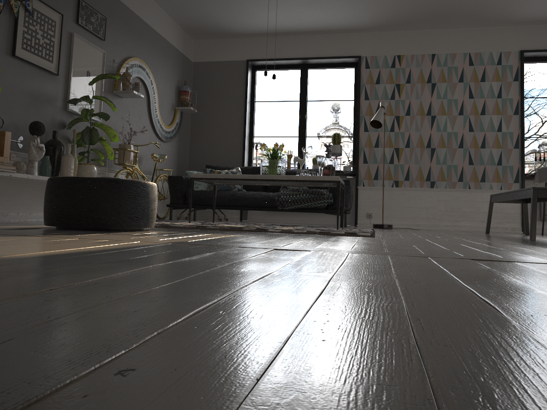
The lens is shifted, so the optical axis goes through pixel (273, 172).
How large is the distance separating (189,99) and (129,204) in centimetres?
455

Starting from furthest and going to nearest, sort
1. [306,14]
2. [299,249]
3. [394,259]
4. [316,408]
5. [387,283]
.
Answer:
[306,14]
[299,249]
[394,259]
[387,283]
[316,408]

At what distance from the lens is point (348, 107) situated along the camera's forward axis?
38.4m

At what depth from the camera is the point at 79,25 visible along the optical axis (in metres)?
4.88

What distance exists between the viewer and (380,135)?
716 centimetres

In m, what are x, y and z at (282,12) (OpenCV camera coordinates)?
(0.13, -2.28, 6.72)

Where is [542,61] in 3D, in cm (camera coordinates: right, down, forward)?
(397, -164, 695)

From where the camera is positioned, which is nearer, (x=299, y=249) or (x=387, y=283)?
(x=387, y=283)

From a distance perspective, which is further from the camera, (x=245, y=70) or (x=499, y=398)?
(x=245, y=70)

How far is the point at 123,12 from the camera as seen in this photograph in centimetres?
573

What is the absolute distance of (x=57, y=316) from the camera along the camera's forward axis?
2.17ft

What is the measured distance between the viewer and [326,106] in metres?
38.8

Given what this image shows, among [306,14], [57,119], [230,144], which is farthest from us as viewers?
[230,144]

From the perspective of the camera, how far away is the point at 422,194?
695cm

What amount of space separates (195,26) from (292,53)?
5.21 ft

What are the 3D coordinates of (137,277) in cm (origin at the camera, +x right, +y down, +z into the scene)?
(-31, 24, 107)

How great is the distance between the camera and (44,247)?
1.70 m

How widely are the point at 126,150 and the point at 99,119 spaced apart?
1.50ft

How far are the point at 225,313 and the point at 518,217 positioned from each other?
691cm

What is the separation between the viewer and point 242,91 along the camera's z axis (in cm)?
768

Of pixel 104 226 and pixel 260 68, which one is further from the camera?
pixel 260 68

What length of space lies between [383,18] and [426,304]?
6570 millimetres

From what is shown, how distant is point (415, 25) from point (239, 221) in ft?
12.9
